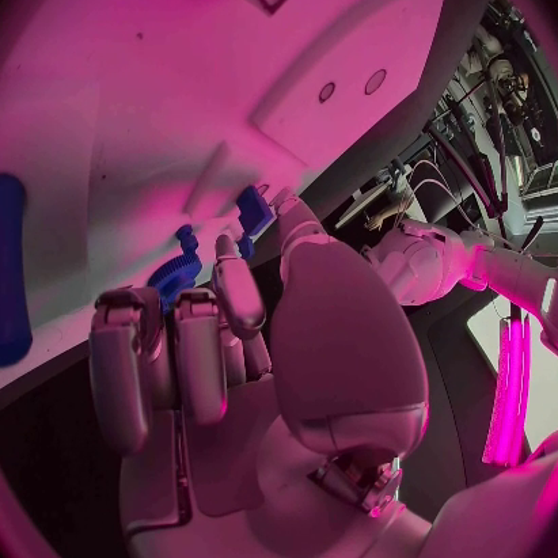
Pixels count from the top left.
Q: For this image, determine the depth of the gear seen at column 170, row 277.
A: 15.3 cm
Q: The spot at pixel column 209, row 212 vs the spot at pixel column 289, row 132: is the first one farther from the camera?
A: yes
Q: Distance from the gear seen at column 170, row 277 to the spot at pixel column 289, row 132?
A: 14.0 cm
Q: Range to the spot at pixel column 175, row 183?
A: 8.6 cm
